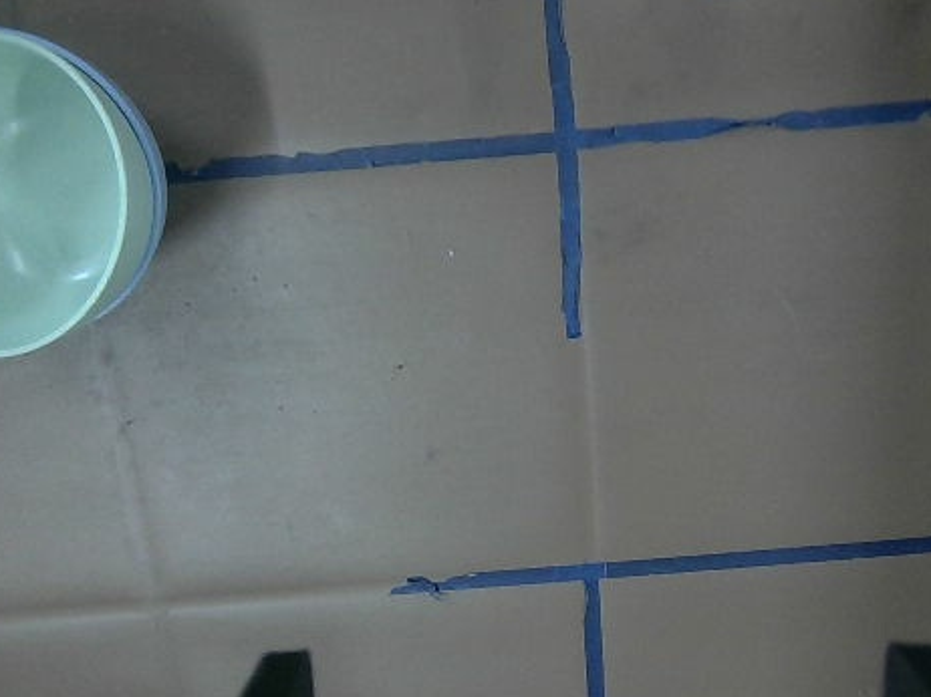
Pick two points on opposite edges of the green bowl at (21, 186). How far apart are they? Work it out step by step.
Real size: about 13.9 cm
Edge pixels: (20, 33), (20, 353)
Size in pixels = 353 - 33 = 320 px
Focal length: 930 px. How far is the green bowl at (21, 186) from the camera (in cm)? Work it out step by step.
Distance from the camera = focal length * real size / size in pixels = 930 * 13.9 / 320 = 40.4 cm
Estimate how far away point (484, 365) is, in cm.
48.8
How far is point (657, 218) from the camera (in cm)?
46.7
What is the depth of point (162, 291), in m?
0.48
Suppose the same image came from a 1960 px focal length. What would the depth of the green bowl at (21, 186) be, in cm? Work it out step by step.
Distance from the camera = focal length * real size / size in pixels = 1960 * 13.9 / 320 = 85.1 cm
